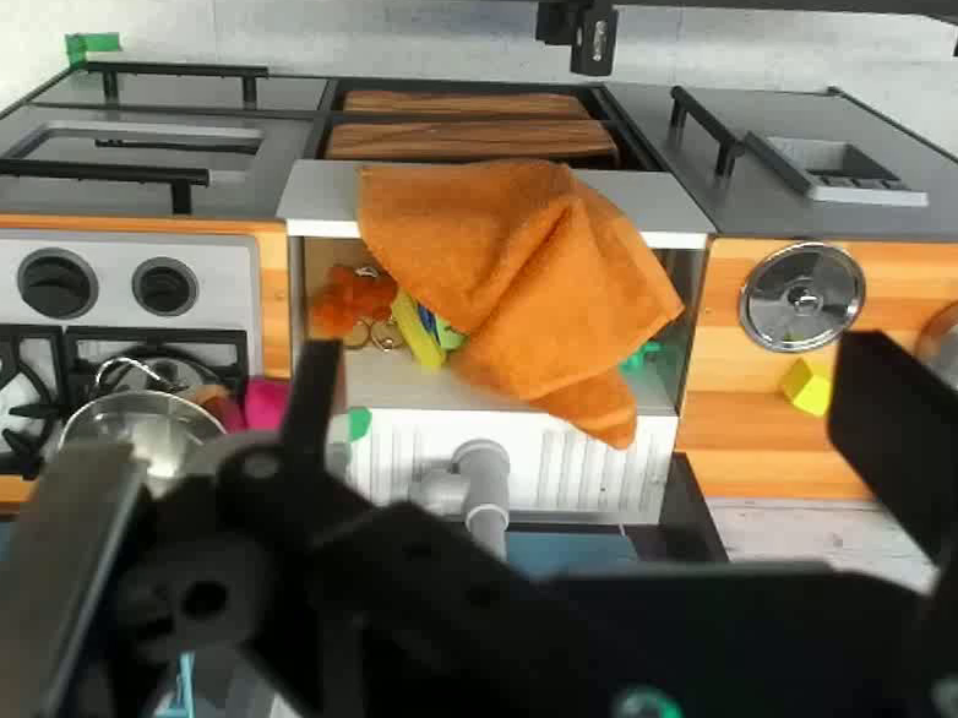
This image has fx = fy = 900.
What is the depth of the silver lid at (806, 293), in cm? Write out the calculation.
Actual size ≈ 9.9 cm
Edges: (750, 336), (851, 260)
Apparent size = √((851 − 750)² + (336 − 260)²) = 126 px
Distance from the camera = focal length × actual size / apparent size = 900 × 9.9 / 126 = 70.7 cm
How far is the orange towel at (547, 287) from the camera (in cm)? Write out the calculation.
Actual size ≈ 25.5 cm
Edges: (359, 204), (652, 334)
Apparent size = √((652 − 359)² + (334 − 204)²) = 321 px
Distance from the camera = focal length × actual size / apparent size = 900 × 25.5 / 321 = 71.5 cm
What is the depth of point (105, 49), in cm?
120.9
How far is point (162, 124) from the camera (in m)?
1.006
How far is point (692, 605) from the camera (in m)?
0.087
